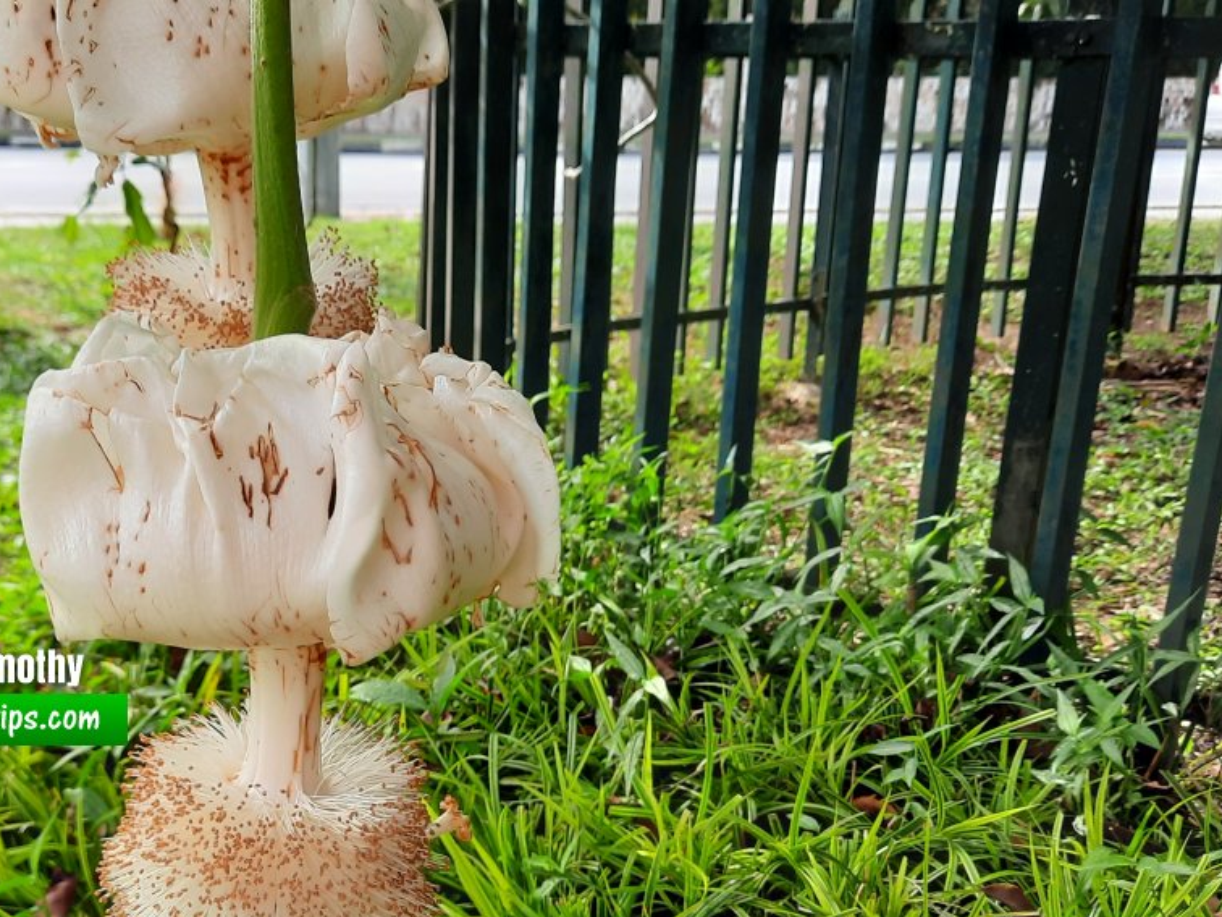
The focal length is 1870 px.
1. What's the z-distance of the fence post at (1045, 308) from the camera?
About 12.2 feet.
